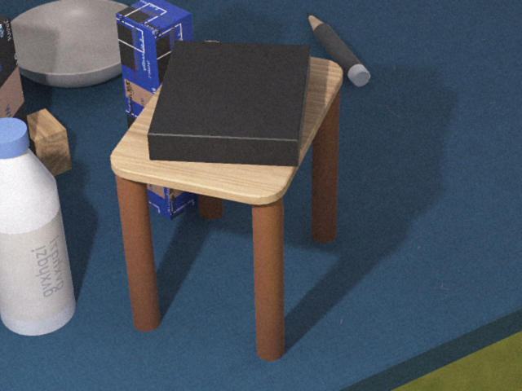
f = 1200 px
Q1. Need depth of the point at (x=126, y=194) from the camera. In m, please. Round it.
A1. 0.82 m.

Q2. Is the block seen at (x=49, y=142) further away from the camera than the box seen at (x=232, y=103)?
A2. Yes.

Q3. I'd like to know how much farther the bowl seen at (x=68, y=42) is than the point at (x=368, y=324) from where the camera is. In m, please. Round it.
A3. 0.32 m.

